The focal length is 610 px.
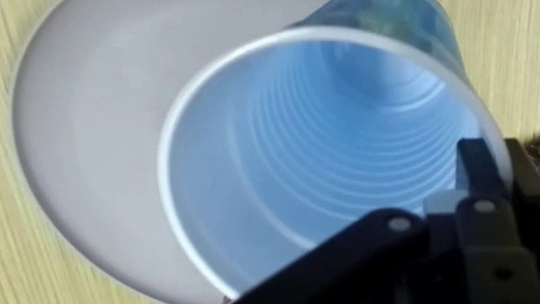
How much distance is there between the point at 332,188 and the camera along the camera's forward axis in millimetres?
214

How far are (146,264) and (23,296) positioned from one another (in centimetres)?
11.6

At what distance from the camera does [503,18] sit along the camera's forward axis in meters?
0.328

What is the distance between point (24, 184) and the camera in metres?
0.442

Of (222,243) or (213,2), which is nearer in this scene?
(222,243)

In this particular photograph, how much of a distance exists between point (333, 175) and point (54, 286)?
0.336 meters

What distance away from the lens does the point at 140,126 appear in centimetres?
39.9

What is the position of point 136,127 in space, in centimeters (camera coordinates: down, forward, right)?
(-1.6, 40.0, -8.1)

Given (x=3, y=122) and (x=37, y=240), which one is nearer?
(x=3, y=122)

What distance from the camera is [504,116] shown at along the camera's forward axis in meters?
0.360

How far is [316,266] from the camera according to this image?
110mm

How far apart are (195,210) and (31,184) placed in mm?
273

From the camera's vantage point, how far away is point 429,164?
0.216 metres

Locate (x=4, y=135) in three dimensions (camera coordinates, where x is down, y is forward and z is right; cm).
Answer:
(-1.1, 42.3, -16.4)

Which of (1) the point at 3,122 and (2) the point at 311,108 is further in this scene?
(1) the point at 3,122

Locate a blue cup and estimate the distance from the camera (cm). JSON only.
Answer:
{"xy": [309, 130], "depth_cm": 22.8}

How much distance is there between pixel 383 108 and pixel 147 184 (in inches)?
8.19

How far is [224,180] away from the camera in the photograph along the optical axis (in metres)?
0.184
